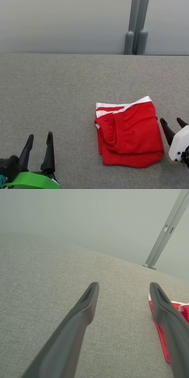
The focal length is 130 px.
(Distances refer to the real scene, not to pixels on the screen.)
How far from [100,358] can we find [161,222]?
2.273ft

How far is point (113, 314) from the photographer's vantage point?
0.237 meters

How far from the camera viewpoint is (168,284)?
368 millimetres

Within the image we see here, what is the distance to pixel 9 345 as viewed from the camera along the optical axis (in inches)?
7.02

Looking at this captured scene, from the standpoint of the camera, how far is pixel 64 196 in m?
0.619

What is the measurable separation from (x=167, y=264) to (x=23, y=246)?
74.2 cm

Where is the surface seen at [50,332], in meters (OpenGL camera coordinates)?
(-0.062, -0.069, -0.197)

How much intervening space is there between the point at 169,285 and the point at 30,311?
36.1 cm

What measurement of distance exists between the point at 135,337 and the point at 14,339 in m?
0.173

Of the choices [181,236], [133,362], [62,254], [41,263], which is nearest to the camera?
[133,362]

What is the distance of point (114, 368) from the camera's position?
174mm

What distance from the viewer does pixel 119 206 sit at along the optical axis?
1.972ft

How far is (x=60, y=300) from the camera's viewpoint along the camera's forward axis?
24.0cm

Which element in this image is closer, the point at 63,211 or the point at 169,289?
the point at 169,289

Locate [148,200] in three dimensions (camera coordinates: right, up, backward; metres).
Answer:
(0.255, 0.404, -0.562)

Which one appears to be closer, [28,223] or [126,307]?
[126,307]

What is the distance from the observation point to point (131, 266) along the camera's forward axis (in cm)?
40.6

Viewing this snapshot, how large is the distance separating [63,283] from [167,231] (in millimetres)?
645

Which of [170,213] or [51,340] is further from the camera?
[170,213]

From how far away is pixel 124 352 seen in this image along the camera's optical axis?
0.624ft

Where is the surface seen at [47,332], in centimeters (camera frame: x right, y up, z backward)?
(-6.5, -6.9, -19.7)

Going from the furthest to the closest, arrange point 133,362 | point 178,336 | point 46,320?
1. point 46,320
2. point 133,362
3. point 178,336

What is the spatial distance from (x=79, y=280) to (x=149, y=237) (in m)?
0.559
